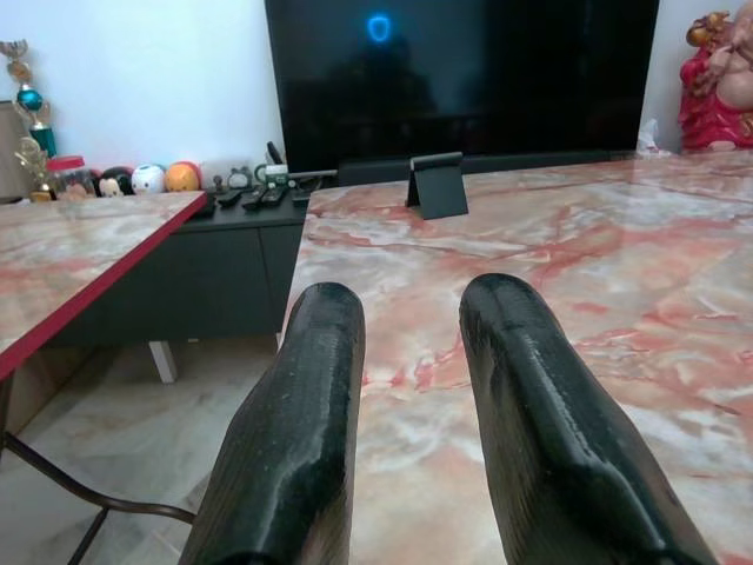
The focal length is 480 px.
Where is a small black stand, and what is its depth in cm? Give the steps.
Location: (435, 191)
Edge pixels: (431, 156), (438, 218)
Size in pixels = √((438 - 431)² + (218 - 156)²) = 62 px
Physical size ≈ 8.4 cm
Distance from the camera = focal length · physical size / size in pixels = 480 · 8.4 / 62 = 65.0 cm
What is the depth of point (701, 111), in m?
1.35
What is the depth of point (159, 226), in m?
0.70
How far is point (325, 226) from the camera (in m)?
0.65
